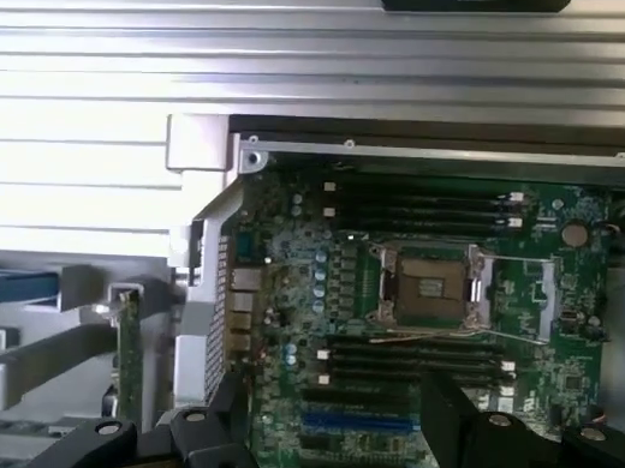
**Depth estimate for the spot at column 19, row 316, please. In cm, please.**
The spot at column 19, row 316 sits about 41.6 centimetres away.

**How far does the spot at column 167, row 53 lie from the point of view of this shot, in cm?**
Around 42.4 centimetres.

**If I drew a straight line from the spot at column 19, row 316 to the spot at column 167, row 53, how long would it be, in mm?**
About 274 millimetres apart.

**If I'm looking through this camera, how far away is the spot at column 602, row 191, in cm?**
39.3 centimetres from the camera.

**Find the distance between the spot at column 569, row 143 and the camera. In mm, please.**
It's roughly 245 millimetres from the lens.

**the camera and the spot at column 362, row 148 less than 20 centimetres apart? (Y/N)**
N

